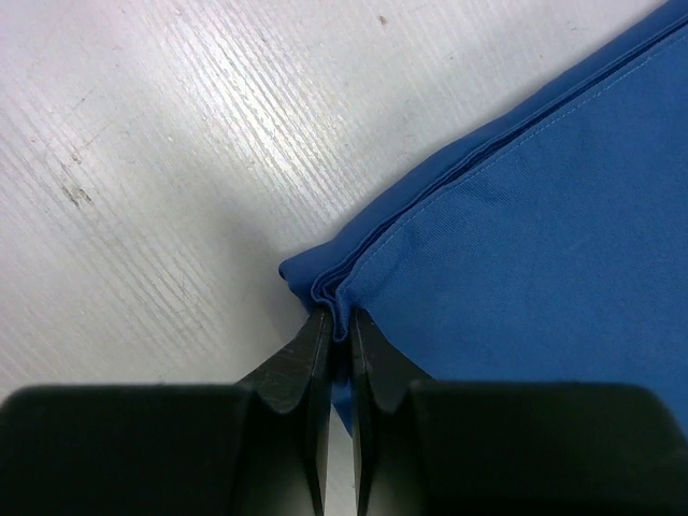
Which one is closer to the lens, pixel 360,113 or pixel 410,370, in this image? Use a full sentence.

Of pixel 360,113 and pixel 410,370, nearest the camera position is pixel 410,370.

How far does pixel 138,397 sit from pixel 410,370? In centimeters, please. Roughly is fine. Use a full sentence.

distance from pixel 410,370 to pixel 138,397 is roughly 6 centimeters

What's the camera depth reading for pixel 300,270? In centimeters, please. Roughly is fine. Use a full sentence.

The depth at pixel 300,270 is 16 centimeters.

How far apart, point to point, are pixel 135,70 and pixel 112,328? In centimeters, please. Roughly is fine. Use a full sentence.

Measured point to point, pixel 135,70 and pixel 112,328 are 9 centimeters apart.

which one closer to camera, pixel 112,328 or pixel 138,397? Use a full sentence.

Between pixel 112,328 and pixel 138,397, the one closer to the camera is pixel 138,397.

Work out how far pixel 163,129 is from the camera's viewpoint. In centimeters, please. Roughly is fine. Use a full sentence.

Pixel 163,129 has a depth from the camera of 15 centimeters.

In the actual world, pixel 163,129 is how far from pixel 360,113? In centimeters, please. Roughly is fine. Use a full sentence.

The Euclidean distance from pixel 163,129 to pixel 360,113 measures 7 centimeters.

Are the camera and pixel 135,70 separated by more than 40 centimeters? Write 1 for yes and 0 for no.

0

